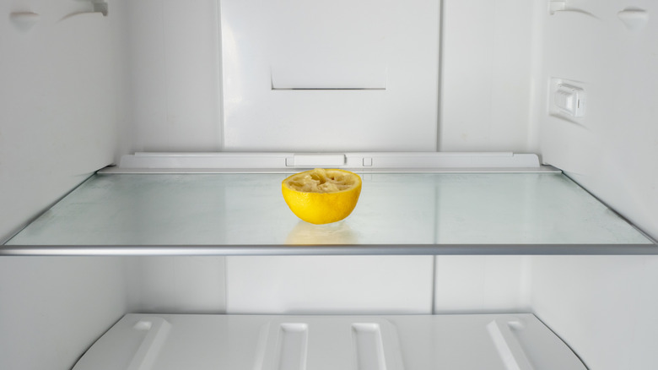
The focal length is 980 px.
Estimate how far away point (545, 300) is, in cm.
93.9
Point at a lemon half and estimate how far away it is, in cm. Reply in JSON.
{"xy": [322, 194], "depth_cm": 74.2}
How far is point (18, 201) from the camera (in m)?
0.74
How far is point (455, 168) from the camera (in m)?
0.92
